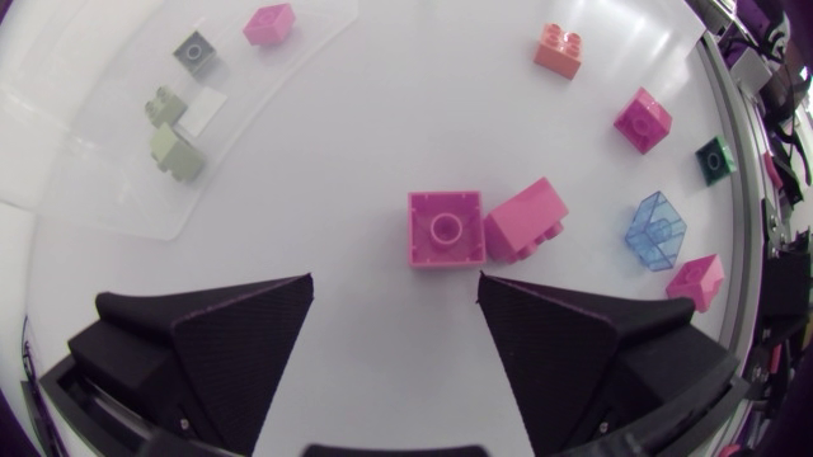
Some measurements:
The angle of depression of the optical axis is 76 degrees.
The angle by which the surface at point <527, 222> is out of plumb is 89 degrees.
